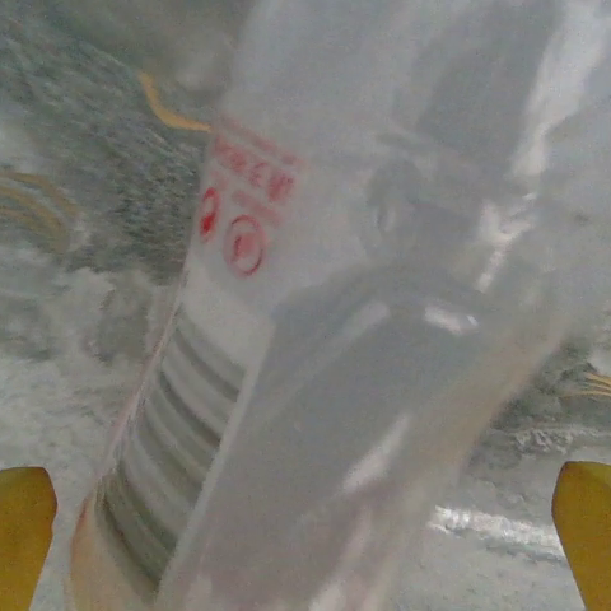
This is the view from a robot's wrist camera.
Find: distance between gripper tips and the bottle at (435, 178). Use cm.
6.6 centimeters
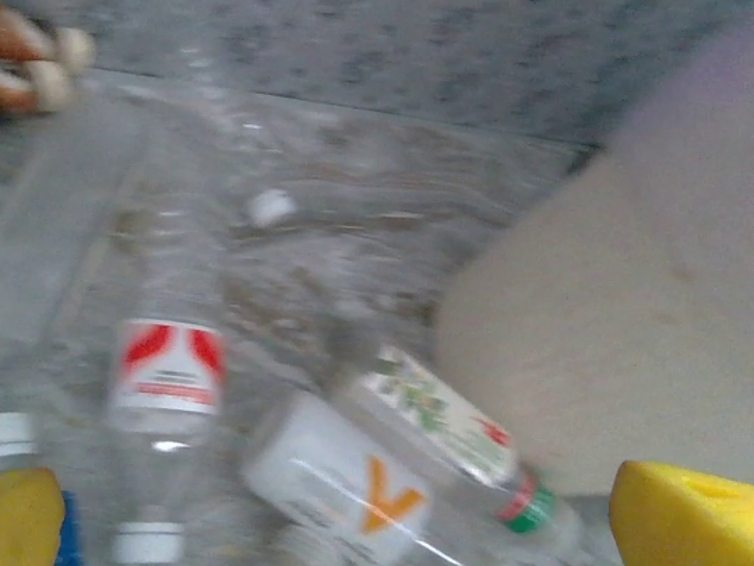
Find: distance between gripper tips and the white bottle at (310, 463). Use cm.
21.7 centimeters
